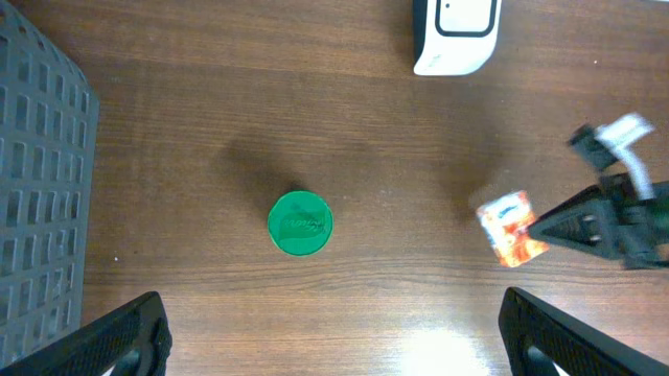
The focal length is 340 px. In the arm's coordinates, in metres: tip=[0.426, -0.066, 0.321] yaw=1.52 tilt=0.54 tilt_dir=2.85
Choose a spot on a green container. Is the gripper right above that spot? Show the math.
Green container: at (300, 222)
Where the gripper would land: (300, 238)
Offset right in the picture ≈ 0.000 m
Offset up in the picture ≈ 0.015 m
Picture right, in the arm's axes = (cos(yaw), sin(yaw)) = (cos(1.52), sin(1.52)) = (0.051, 0.999)
Picture up, in the arm's axes = (-sin(yaw), cos(yaw)) = (-0.999, 0.051)
Move = offset right × picture right + offset up × picture up = 0.000 × (0.051, 0.999) + 0.015 × (-0.999, 0.051) = (-0.015, 0.001) m
Goal = tip + move = (0.426, -0.066) + (-0.015, 0.001) = (0.411, -0.065) m
Length of the move = √((-0.015)² + 0.001²) = 0.015 m
Lined up (within 0.02 m)? 0.015 < 0.02, so yes
